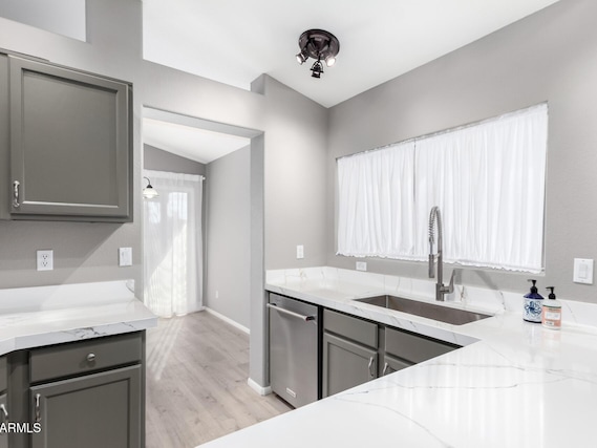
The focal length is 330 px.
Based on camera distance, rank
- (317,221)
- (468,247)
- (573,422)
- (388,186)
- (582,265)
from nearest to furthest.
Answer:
(573,422) < (582,265) < (468,247) < (388,186) < (317,221)

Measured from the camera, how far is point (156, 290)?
5.15 meters

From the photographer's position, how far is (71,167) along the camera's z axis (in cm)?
176

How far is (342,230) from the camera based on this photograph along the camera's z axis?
3.01m

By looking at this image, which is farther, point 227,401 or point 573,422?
point 227,401

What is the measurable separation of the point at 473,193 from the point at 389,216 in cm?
67

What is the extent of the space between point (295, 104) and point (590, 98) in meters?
2.05

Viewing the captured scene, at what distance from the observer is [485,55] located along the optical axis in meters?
1.99

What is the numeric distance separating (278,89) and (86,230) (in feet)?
6.04

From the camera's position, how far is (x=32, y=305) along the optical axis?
1.85 m

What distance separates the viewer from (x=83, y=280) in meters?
1.99

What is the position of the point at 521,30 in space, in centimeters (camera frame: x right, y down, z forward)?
(123, -106, 181)

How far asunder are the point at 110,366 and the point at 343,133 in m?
2.43

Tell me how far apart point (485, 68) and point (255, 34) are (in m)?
1.52

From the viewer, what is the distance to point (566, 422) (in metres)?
0.74

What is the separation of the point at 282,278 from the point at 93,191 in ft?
5.15

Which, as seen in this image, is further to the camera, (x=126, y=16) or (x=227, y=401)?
(x=227, y=401)

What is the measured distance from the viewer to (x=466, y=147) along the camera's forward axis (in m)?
2.12

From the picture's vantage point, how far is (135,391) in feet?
5.44

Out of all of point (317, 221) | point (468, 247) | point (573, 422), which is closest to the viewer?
point (573, 422)

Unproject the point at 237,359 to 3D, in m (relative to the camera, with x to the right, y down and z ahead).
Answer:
(-0.65, 1.44, 3.53)

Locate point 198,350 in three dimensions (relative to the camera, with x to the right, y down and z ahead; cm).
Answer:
(-112, 143, 375)

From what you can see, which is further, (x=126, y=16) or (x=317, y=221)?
(x=317, y=221)
